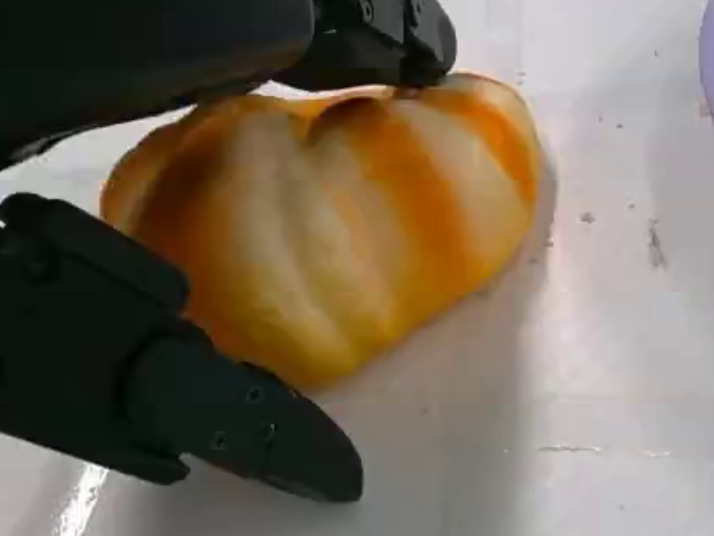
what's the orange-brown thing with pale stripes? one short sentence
It looks like a bread roll, possibly a toy one.
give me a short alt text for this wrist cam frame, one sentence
Two black gripper fingers around a golden-brown bread roll on a shiny white surface.
the depth at the bread located at (325, 227)? Use inches. Answer in a sentence.
The picture puts the bread located at (325, 227) at a depth of 5.3 inches.
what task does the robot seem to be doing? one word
Grasping
